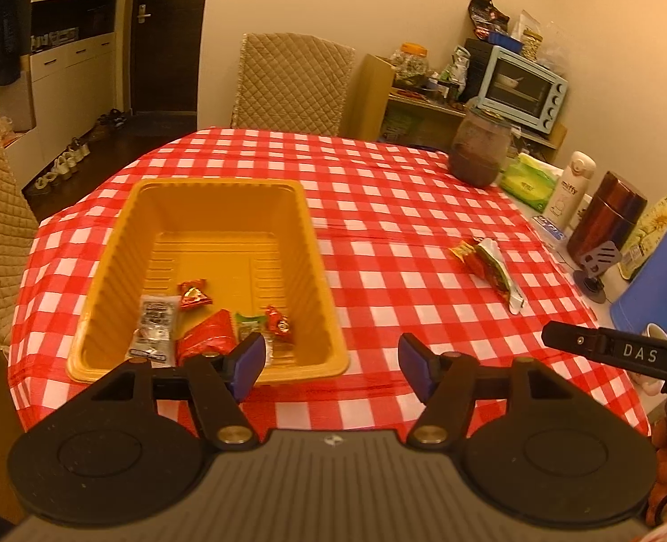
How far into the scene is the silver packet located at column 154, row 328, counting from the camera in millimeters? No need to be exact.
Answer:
268 millimetres
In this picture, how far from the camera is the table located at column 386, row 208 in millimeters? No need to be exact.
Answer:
542 millimetres
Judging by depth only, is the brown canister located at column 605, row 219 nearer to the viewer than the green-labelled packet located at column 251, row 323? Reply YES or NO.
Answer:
NO
